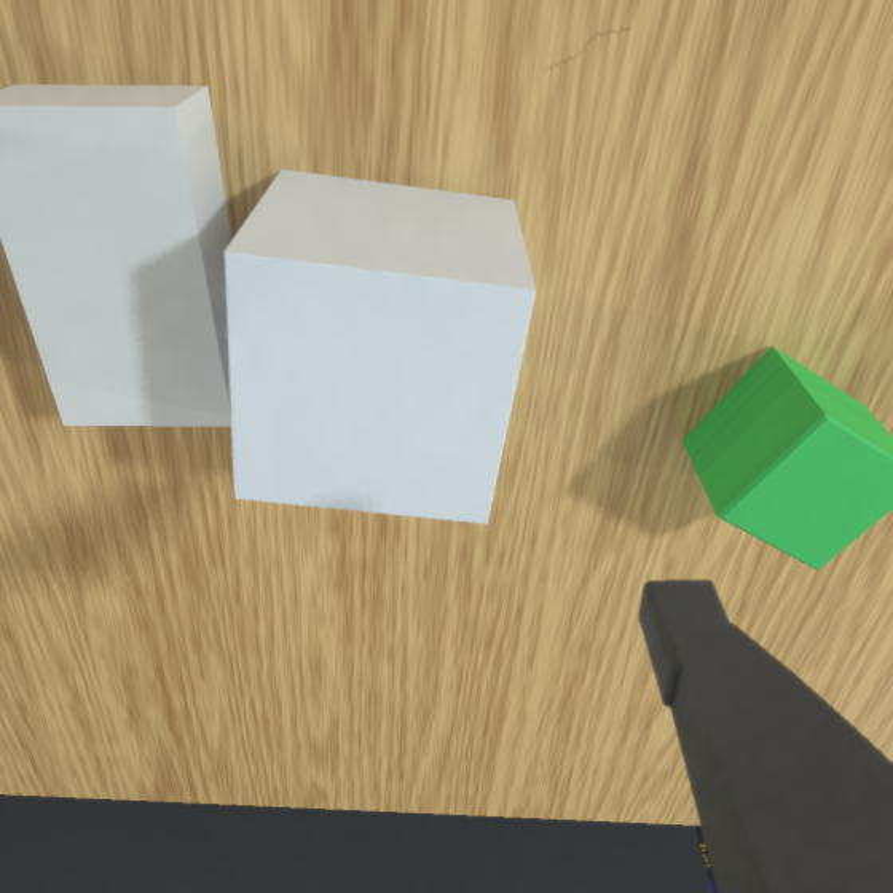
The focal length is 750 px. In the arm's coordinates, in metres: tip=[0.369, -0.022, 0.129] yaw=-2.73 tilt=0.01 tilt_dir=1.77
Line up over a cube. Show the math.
Cube: at (373, 346)
Where the gripper would land: (337, 405)
Offset right in the image ≈ 0.009 m
Offset up in the image ≈ 0.013 m
Image right, in the arm's axes = (cos(yaw), sin(yaw)) = (cos(-2.73), sin(-2.73)) = (-0.916, -0.400)
Image up, in the arm's axes = (-sin(yaw), cos(yaw)) = (0.400, -0.916)
Move = offset right × image right + offset up × image up = 0.009 × (-0.916, -0.400) + 0.013 × (0.400, -0.916) = (-0.003, -0.016) m
Goal = tip + move = (0.369, -0.022) + (-0.003, -0.016) = (0.366, -0.038) m
Distance to move = √((-0.003)² + (-0.016)²) = 0.016 m
Lined up before moving (within 0.02 m)? 0.016 < 0.02, so yes
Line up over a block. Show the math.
Block: at (120, 249)
Where the gripper would land: (337, 405)
Offset right in the image ≈ -0.052 m
Offset up in the image ≈ 0.023 m
Image right, in the arm's axes = (cos(yaw), sin(yaw)) = (cos(-2.73), sin(-2.73)) = (-0.916, -0.400)
Image up, in the arm's axes = (-sin(yaw), cos(yaw)) = (0.400, -0.916)
Move = offset right × image right + offset up × image up = -0.052 × (-0.916, -0.400) + 0.023 × (0.400, -0.916) = (0.057, 0.000) m
Goal = tip + move = (0.369, -0.022) + (0.057, 0.000) = (0.426, -0.022) m
Distance to move = √(0.057² + 0.000²) = 0.057 m
Lined up before moving (within 0.02 m)? 0.057 ≥ 0.02, so no
